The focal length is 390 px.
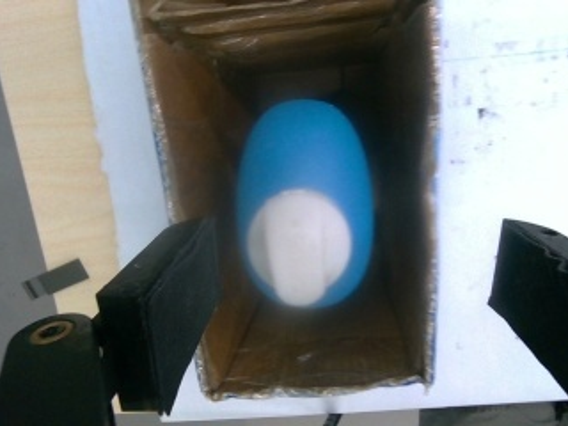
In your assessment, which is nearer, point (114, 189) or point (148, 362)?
point (148, 362)

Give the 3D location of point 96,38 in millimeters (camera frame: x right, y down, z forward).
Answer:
(-147, -138, 316)

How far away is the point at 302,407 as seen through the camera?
1.169 ft

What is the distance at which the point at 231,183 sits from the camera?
0.711 ft

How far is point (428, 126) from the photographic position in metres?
0.133

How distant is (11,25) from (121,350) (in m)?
0.367

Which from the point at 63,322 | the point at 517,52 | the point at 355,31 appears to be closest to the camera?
the point at 63,322

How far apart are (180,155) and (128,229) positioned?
214mm

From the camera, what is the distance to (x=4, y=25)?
33.0 centimetres

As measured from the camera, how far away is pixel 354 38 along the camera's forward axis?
0.657 feet

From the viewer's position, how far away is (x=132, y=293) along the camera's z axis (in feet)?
0.221

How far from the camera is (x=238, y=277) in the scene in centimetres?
21.3

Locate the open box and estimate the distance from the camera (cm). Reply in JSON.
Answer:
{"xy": [180, 178], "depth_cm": 15.7}

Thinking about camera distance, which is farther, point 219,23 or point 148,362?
point 219,23

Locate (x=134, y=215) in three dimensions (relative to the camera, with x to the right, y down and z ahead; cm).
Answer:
(-12.8, 0.2, 34.3)

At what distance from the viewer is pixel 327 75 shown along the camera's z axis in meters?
0.288

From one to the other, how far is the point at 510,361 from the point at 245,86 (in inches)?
12.43

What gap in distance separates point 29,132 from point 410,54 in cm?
33.3
